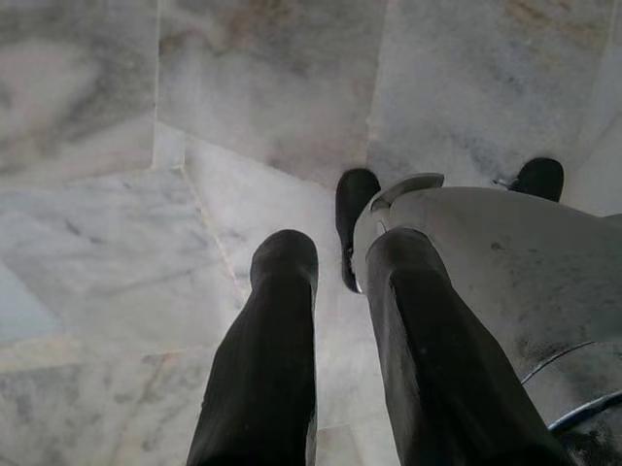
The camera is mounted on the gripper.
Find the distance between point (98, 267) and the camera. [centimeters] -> approximately 63.0 centimeters
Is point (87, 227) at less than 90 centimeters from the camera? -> yes
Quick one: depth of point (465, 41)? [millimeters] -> approximately 540 millimeters
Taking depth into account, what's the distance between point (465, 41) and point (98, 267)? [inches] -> approximately 25.9 inches
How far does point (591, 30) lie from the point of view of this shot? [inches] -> approximately 21.1 inches
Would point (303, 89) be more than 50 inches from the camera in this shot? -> no
